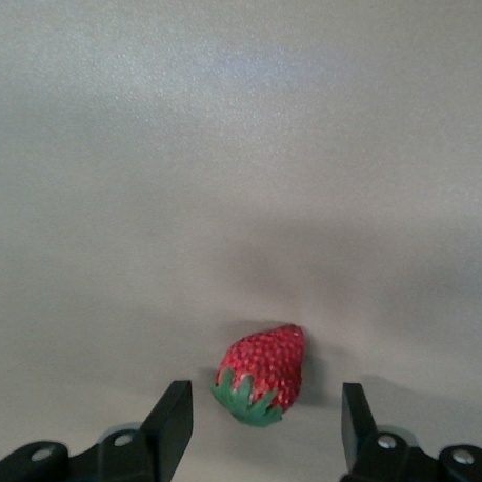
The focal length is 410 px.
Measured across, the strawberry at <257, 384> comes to 2.9 cm.
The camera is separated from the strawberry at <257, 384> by 13.7 cm.
